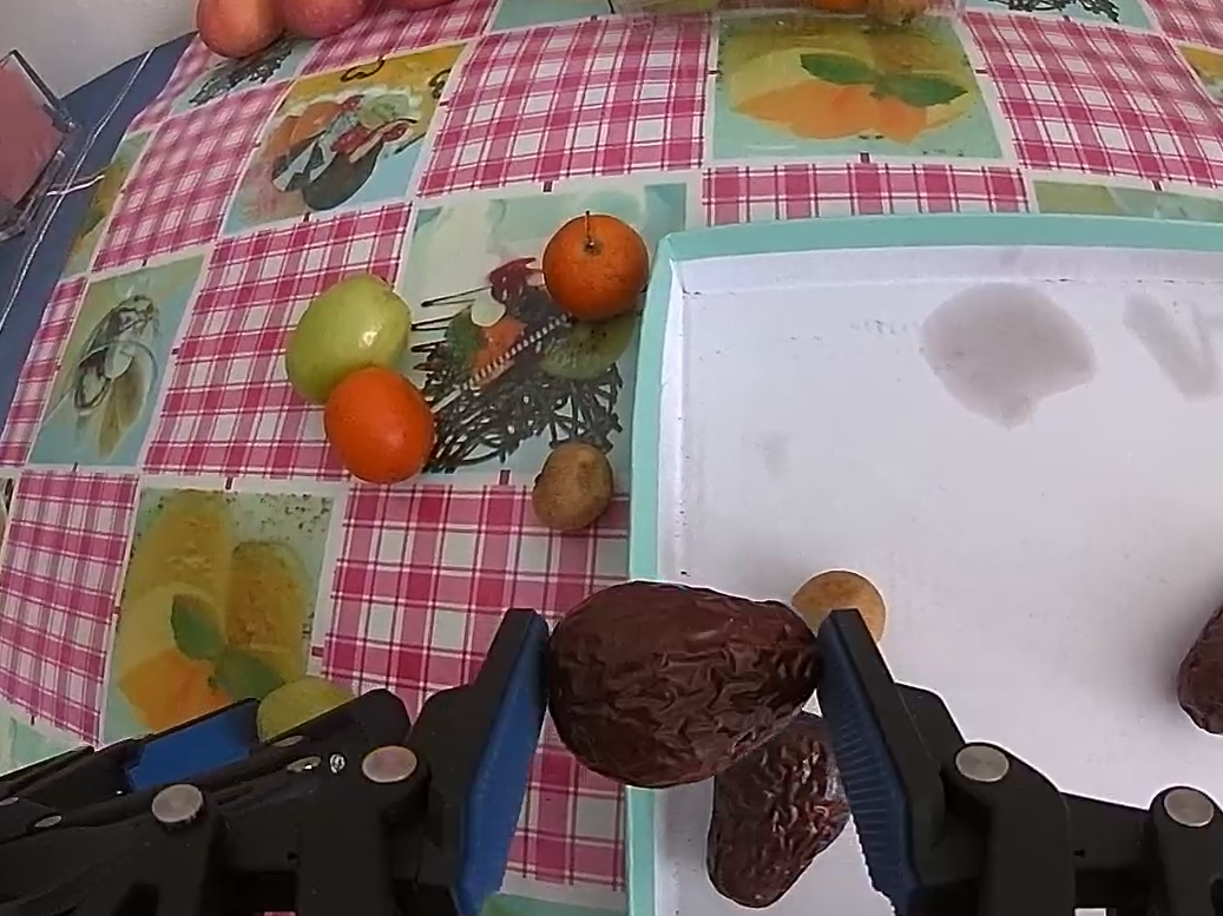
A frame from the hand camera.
### What's the depth to the small tan fruit @ (571, 496) (inches)?
8.2 inches

### Which is closer to the camera if you compare the green fruit @ (355, 327) and the wrinkled dark brown date @ (669, 683)?
The wrinkled dark brown date

### Measure how far the wrinkled dark brown date @ (669, 683) and the small tan fruit @ (571, 496) are from each other. Measure in inches.
4.3 inches

### Hey, how wide's the wrinkled dark brown date @ (669, 683) (inches)?
1.6 inches

### Tell me the width of the small tan fruit @ (571, 496) in the real world. Measure in inches.
0.9 inches

